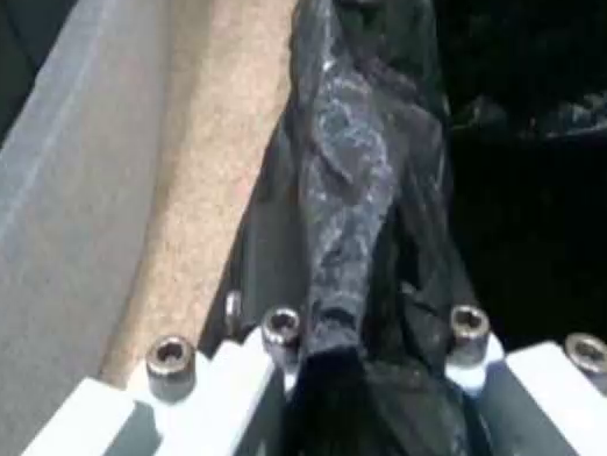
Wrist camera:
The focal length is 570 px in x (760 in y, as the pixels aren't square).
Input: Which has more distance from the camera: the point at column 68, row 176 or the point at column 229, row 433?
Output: The point at column 68, row 176
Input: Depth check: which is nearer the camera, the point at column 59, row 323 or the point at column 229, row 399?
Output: The point at column 229, row 399
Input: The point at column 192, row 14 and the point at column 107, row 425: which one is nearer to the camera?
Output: The point at column 107, row 425
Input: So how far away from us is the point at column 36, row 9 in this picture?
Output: 0.507 m
